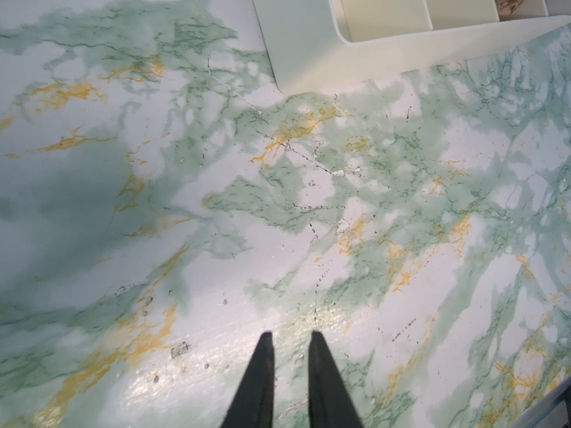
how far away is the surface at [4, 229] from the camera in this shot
13.1 cm

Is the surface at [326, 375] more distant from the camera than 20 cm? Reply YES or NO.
NO

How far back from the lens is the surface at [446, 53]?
21.1 cm

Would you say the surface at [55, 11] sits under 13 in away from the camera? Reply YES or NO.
YES

